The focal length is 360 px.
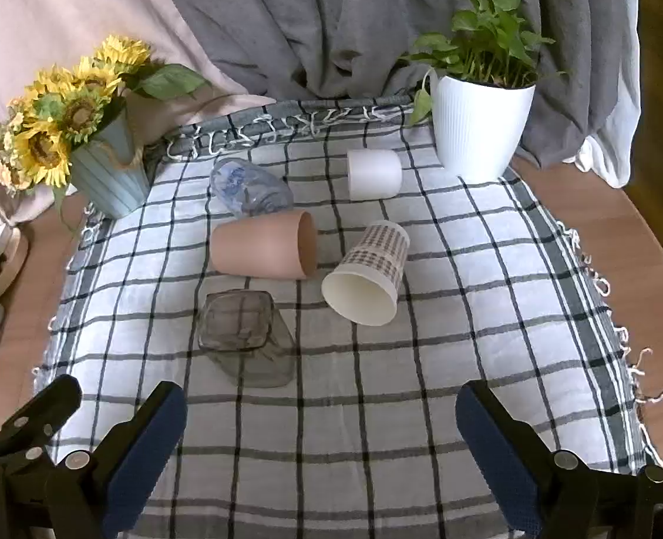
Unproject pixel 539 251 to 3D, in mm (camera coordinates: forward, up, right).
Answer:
(386, 24, 252)

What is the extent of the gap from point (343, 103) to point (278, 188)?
0.247 meters

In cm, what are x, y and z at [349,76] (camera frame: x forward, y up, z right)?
(54.7, 32.4, 3.1)

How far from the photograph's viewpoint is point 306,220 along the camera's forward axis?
38.5cm

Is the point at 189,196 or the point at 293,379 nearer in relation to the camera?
the point at 293,379

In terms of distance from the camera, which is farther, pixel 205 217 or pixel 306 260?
pixel 205 217

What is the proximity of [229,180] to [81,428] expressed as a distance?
351 millimetres

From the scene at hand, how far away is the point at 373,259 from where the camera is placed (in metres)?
0.328

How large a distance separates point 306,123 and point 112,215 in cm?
35.8

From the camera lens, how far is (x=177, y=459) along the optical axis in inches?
11.39

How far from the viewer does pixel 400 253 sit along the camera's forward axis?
353 millimetres

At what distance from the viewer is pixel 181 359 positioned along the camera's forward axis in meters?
0.356

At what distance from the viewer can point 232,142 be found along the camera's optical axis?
58.2cm

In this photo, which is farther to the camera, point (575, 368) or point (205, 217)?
point (205, 217)

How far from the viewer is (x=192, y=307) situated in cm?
39.5

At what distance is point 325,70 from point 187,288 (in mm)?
404

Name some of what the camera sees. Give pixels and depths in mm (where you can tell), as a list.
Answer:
- white cup [372,173]: 424 mm
- patterned paper cup [369,270]: 317 mm
- white plant pot [481,127]: 394 mm
- pink cup [261,245]: 362 mm
- checked cloth [372,409]: 306 mm
- clear blue-tinted cup [251,188]

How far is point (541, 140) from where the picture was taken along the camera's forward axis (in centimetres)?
46.9
